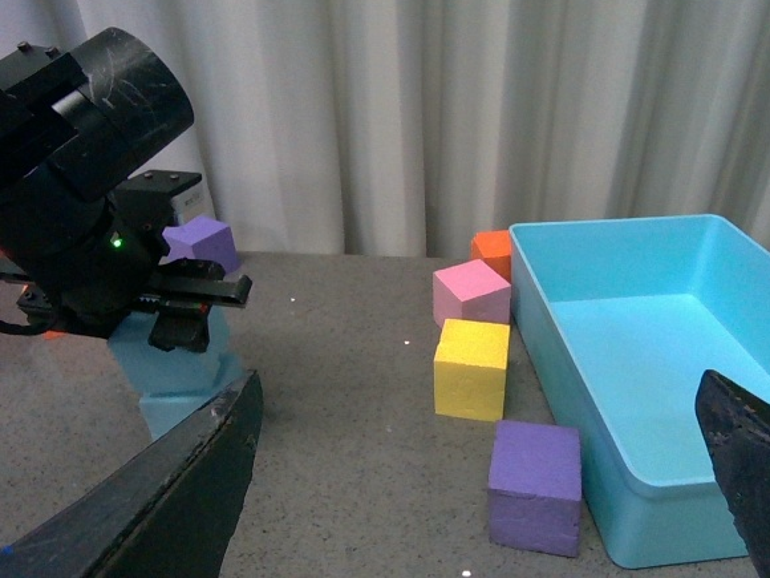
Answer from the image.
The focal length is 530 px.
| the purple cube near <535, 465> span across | 58 mm |
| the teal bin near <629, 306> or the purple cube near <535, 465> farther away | The teal bin |
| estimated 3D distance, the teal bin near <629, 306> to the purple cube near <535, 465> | 314 mm |
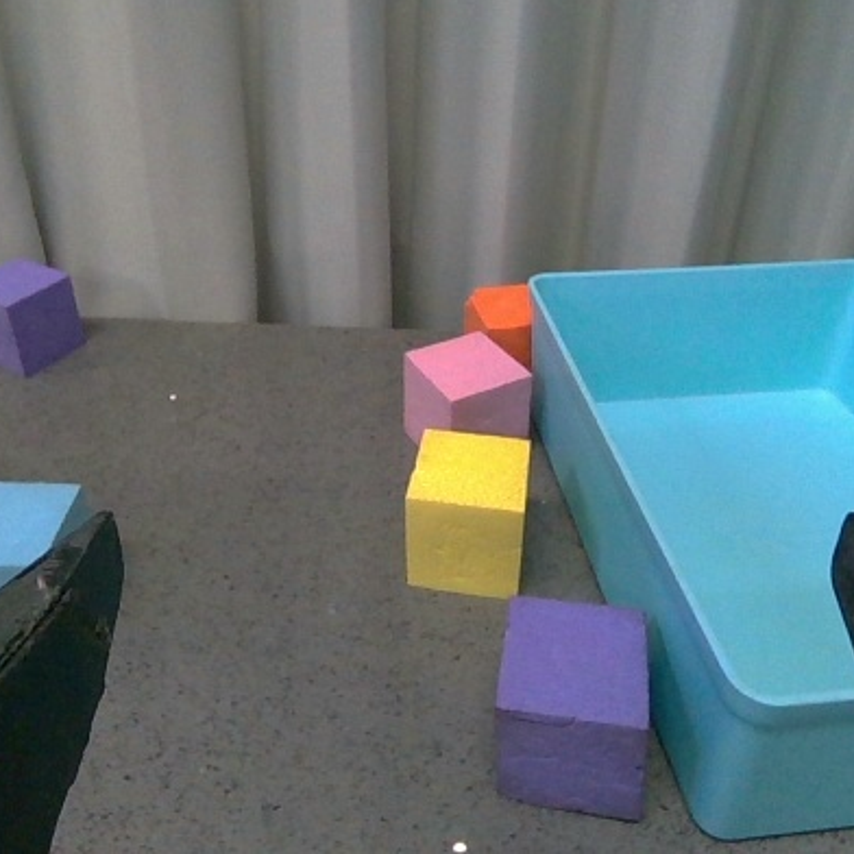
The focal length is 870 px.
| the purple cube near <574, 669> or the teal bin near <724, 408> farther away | The teal bin |
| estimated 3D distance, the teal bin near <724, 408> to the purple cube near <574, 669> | 314 mm |
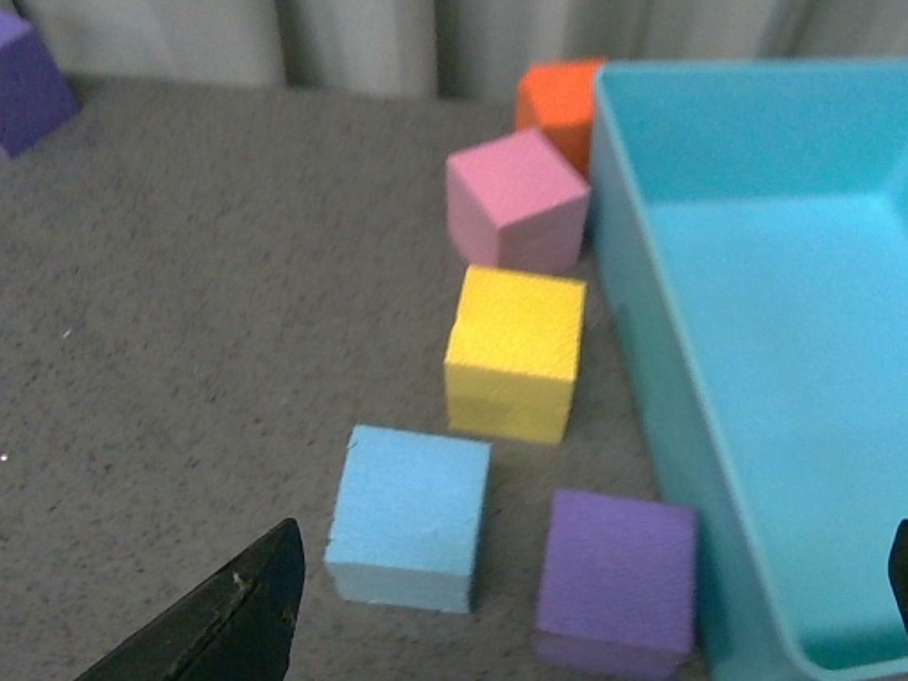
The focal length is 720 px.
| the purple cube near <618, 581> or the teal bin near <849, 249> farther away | The teal bin |
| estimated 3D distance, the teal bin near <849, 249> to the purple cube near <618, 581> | 306 mm |
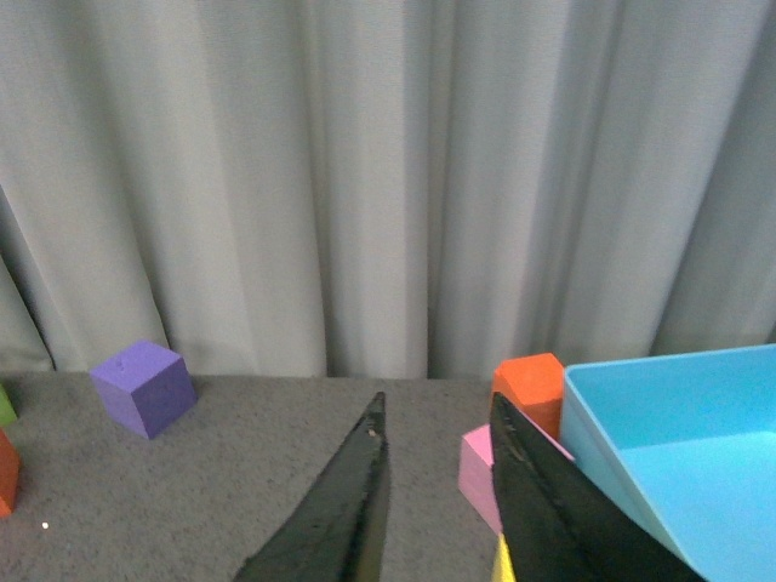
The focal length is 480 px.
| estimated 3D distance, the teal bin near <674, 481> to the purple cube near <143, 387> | 470 mm |
